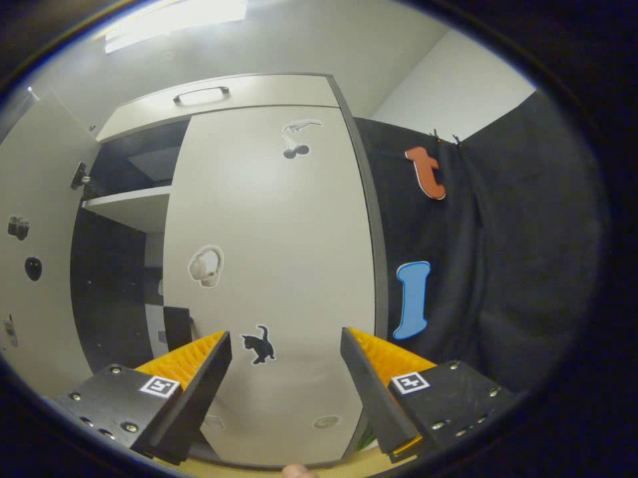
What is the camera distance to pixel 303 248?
8.93 inches

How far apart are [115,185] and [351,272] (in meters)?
0.514

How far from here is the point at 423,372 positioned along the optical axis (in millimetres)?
74

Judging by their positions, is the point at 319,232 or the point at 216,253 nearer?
the point at 216,253

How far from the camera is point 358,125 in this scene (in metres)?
0.771

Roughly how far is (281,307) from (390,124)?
1000 millimetres

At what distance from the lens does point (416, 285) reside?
668mm

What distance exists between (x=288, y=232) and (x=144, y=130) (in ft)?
1.192

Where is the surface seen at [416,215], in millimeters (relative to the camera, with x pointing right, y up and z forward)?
(354, 95, 711)

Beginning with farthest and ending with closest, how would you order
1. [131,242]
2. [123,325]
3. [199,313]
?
1. [131,242]
2. [123,325]
3. [199,313]

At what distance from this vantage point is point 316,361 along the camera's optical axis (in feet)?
0.658

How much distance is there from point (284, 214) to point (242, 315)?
13.2 cm

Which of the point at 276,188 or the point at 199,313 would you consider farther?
the point at 276,188

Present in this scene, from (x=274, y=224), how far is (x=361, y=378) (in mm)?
186

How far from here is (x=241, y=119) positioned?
26.2cm

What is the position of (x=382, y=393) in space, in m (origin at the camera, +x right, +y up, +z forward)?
(0.032, -0.076, 0.068)

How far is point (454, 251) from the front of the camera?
28.51 inches

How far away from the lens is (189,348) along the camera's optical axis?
0.323 ft

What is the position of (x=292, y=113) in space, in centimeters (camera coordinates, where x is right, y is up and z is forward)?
(-3.3, 22.3, 27.9)

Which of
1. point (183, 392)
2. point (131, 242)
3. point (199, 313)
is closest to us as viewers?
point (183, 392)

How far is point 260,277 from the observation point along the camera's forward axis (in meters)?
0.211

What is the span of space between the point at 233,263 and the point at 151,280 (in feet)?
1.397

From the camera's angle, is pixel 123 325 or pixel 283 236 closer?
pixel 283 236
